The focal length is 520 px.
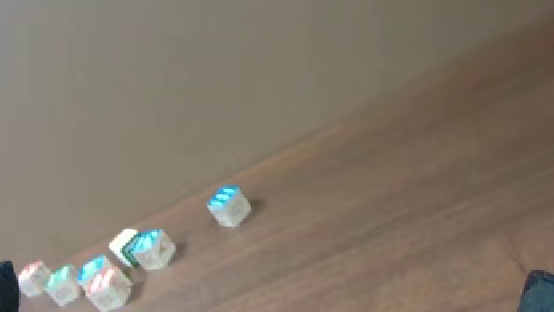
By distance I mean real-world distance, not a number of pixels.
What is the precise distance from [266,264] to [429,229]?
15.1cm

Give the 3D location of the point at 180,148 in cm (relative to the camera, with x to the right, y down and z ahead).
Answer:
(-12.3, -1.1, 65.8)

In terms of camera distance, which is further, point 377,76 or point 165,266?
point 377,76

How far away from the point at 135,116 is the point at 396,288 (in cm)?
39.5

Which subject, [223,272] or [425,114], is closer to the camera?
[223,272]

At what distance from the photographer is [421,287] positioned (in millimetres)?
363

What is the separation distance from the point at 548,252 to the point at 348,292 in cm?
13.9

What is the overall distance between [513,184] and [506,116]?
3.82 inches

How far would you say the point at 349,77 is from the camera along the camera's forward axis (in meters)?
0.620

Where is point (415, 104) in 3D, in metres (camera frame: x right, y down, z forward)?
(0.153, -0.057, 0.573)

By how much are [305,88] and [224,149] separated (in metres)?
0.128

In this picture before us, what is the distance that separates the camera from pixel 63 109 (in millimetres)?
631

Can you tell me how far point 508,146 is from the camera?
1.421 ft

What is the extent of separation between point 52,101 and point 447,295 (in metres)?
0.500

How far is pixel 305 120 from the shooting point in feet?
2.115

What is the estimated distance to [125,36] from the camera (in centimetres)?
58.9

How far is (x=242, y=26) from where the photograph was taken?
0.587 metres

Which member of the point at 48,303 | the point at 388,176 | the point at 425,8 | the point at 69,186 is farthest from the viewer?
the point at 69,186

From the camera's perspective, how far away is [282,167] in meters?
0.612

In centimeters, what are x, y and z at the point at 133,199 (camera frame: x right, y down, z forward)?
(-19.0, 5.6, 69.2)

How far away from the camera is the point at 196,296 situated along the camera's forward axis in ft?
1.610

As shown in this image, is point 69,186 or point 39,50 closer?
point 39,50

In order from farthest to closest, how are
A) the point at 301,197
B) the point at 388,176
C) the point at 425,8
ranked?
1. the point at 425,8
2. the point at 301,197
3. the point at 388,176
